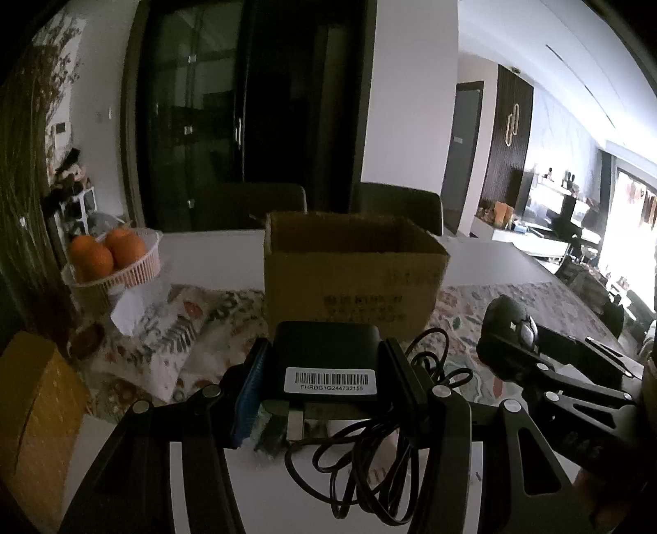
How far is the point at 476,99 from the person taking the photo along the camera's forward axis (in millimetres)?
2110

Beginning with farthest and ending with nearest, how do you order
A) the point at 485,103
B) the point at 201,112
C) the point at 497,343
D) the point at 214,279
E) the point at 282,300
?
1. the point at 485,103
2. the point at 201,112
3. the point at 214,279
4. the point at 282,300
5. the point at 497,343

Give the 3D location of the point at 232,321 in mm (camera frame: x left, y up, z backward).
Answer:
(149, -68, -383)

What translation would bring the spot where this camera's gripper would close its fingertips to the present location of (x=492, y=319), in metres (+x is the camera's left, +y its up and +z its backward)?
(-0.107, 0.009, -0.004)

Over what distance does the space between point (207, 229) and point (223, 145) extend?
3.063ft

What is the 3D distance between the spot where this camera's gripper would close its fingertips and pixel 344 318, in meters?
0.18

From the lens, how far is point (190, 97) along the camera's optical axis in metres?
1.09

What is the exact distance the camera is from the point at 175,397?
253mm

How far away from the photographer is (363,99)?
1.17 meters

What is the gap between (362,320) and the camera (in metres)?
0.32

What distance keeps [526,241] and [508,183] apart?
73.9 cm

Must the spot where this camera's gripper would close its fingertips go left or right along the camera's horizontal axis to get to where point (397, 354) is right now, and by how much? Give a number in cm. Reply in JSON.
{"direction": "right", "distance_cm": 3.0}

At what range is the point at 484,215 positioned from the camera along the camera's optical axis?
7.737ft

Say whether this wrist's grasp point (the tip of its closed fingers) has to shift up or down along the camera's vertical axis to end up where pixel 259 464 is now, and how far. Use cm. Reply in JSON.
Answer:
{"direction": "down", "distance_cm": 15.7}

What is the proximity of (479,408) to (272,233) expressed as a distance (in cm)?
36.0

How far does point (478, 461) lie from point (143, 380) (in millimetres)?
393

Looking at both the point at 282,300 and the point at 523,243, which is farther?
the point at 523,243

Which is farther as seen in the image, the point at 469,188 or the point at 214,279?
the point at 469,188

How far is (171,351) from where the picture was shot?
26.7 centimetres

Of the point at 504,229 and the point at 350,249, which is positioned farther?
the point at 504,229

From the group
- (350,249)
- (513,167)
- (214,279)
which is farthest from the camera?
(513,167)

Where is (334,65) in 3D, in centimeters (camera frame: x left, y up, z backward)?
(-5.3, 136.7, -118.6)

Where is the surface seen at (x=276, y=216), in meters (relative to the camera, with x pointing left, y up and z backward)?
(0.073, 0.095, -0.367)

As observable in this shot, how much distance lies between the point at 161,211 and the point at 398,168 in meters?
1.63

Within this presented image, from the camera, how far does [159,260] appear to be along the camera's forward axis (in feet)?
1.73

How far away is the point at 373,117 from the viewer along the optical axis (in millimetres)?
1237

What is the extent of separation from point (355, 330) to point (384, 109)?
1.54 meters
